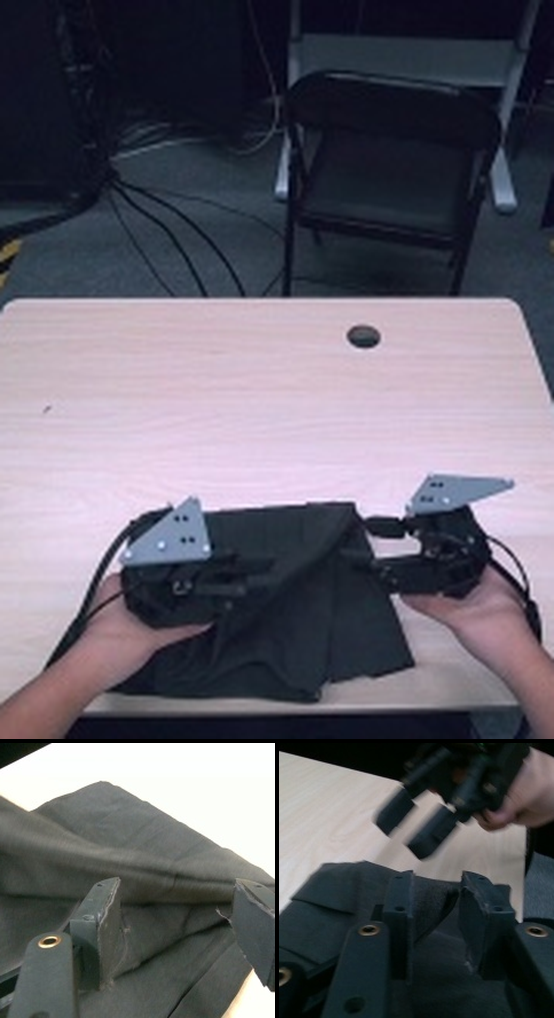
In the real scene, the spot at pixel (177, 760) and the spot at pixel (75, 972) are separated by 14 in, point to point.
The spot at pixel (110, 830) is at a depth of 11 in.
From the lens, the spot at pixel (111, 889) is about 4 in away.
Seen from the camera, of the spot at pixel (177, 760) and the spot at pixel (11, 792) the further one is the spot at pixel (11, 792).
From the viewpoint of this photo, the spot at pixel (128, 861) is 8 in away.
